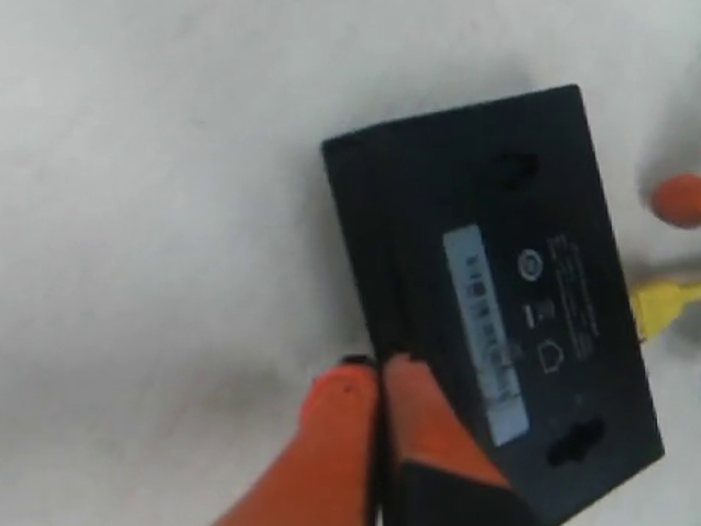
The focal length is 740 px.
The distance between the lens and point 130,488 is 12.2 centimetres.
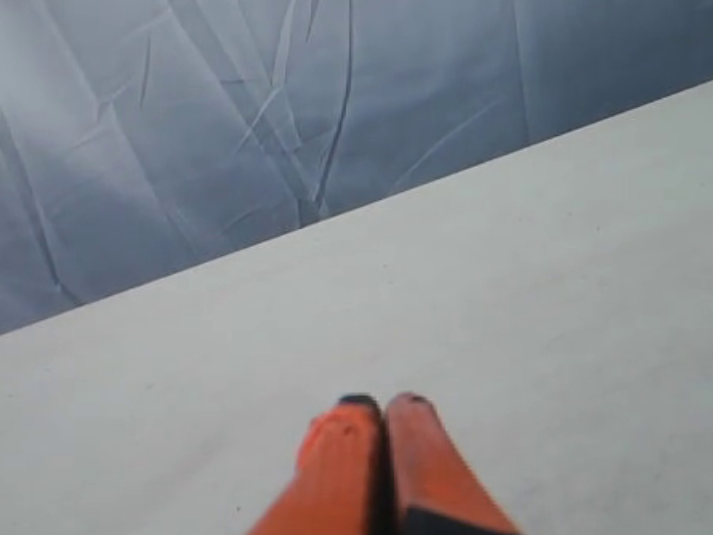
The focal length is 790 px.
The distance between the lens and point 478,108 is 85.5 centimetres.
